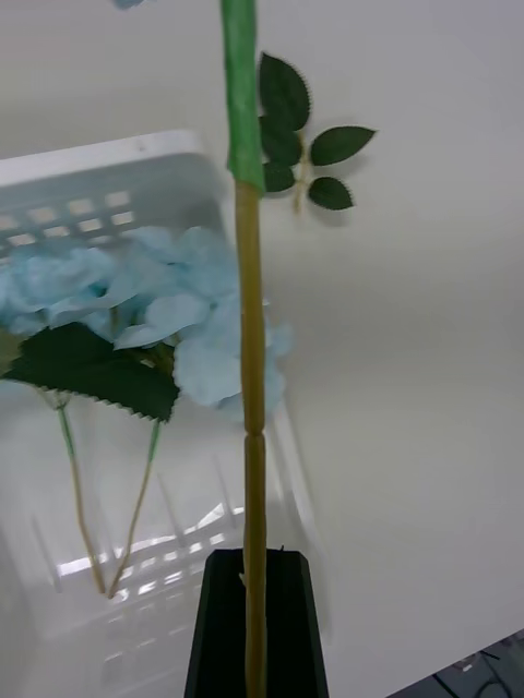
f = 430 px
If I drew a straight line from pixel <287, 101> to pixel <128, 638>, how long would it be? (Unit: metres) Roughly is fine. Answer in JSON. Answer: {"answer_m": 0.48}
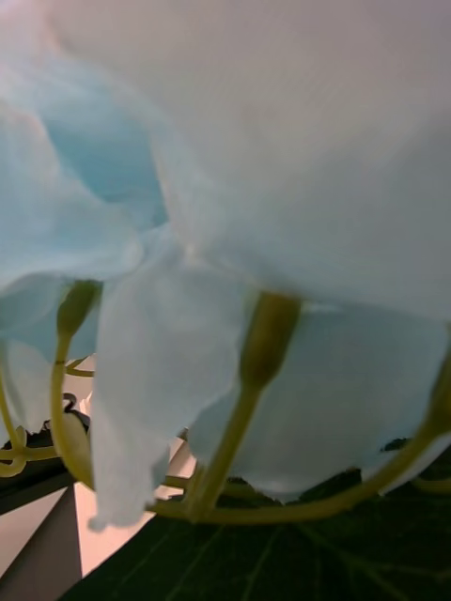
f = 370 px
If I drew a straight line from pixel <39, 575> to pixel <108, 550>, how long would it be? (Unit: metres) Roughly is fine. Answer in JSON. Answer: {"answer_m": 2.20}
